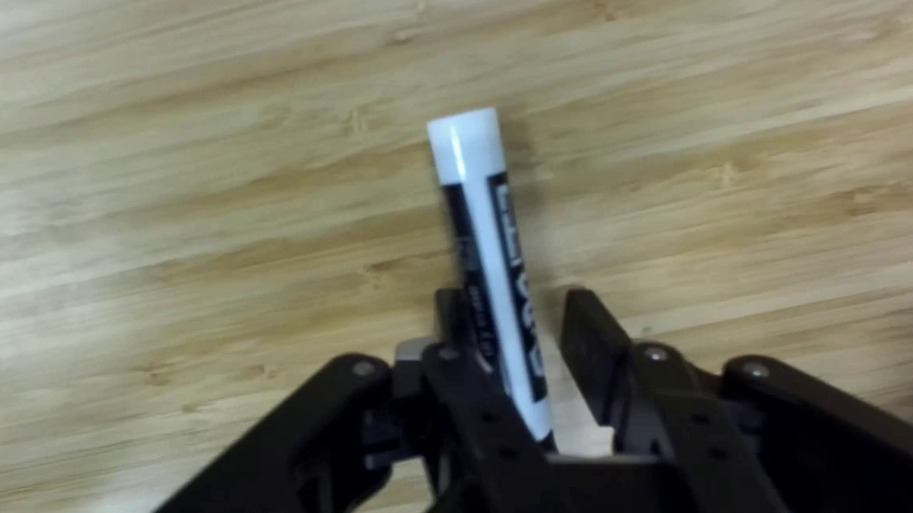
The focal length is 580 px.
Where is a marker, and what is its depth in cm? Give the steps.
Pixel: (479, 199)
Endpoints: (466, 289), (526, 277)
Apparent size = √((526 - 466)² + (289 - 277)²) = 61 px
Physical size ≈ 1.7 cm
Depth = focal length × physical size / apparent size = 580 × 1.7 / 61 = 16.2 cm
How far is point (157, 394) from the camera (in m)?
0.181
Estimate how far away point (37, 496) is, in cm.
18.9
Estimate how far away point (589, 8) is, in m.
0.157
